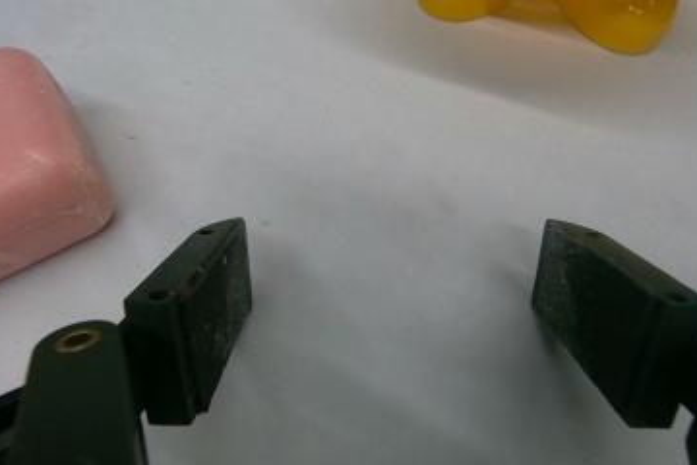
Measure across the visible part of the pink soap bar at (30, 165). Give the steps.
Physical size ≈ 5.6 cm
Edge pixels: (30, 55), (30, 264)
Size in pixels = 264 − 55 = 209 px
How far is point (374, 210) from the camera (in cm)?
11.5
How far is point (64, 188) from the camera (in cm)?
9.5
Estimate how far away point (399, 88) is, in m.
0.14
